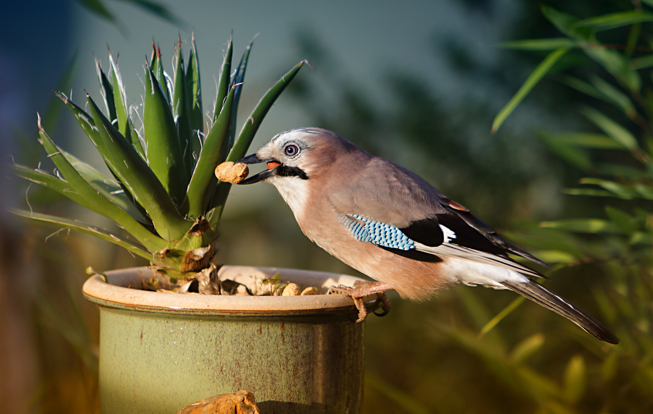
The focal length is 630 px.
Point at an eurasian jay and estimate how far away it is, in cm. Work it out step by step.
Pixel: (396, 225)
Edges: (252, 154), (618, 340)
Span in pixels = √((618 - 252)² + (340 - 154)²) = 411 px
True span ≈ 32.0 cm
Distance from the camera = focal length · true span / span in pixels = 630 · 32.0 / 411 = 49.1 cm
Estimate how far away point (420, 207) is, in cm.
49.0
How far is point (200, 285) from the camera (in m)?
0.45
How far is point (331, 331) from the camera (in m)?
0.43
